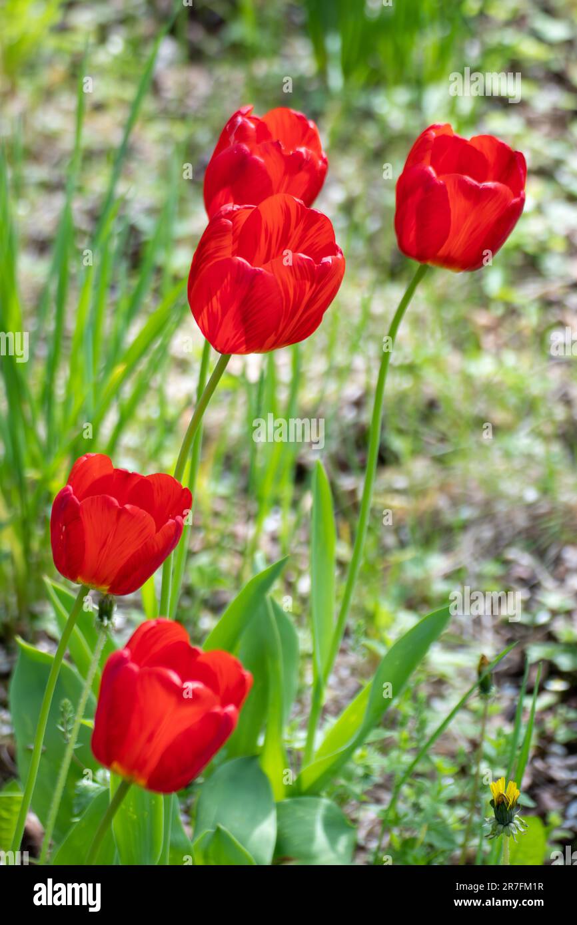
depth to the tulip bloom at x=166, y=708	53.5 centimetres
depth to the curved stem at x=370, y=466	70.8 centimetres
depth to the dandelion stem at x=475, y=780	73.3 centimetres
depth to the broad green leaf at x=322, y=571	76.2 centimetres
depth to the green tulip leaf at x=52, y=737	71.1 centimetres
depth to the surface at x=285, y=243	60.8 centimetres
